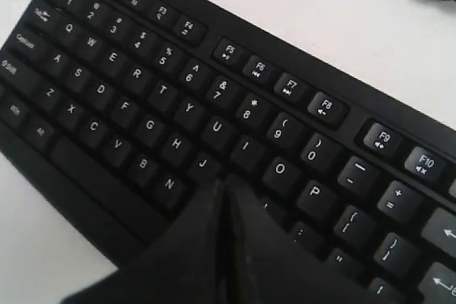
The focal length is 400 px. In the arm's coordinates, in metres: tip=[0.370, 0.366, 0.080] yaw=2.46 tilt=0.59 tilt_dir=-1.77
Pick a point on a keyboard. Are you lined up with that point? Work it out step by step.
Keyboard: at (128, 92)
Going straight down, the gripper lands at: (264, 211)
Offset right in the picture ~ -0.078 m
Offset up in the picture ~ 0.061 m
Picture right, in the arm's axes = (cos(yaw), sin(yaw)) = (cos(2.46), sin(2.46)) = (-0.777, 0.630)
Picture up, in the arm's axes = (-sin(yaw), cos(yaw)) = (-0.630, -0.777)
Move = offset right * picture right + offset up * picture up = -0.078 * (-0.777, 0.630) + 0.061 * (-0.630, -0.777) = (0.022, -0.097) m
Goal = tip + move = (0.370, 0.366) + (0.022, -0.097) = (0.392, 0.269) m
Length of the move = sqrt(0.022**2 + (-0.097)**2) = 0.099 m
Lined up (within 0.02 m)? 0.099 >= 0.02, so no
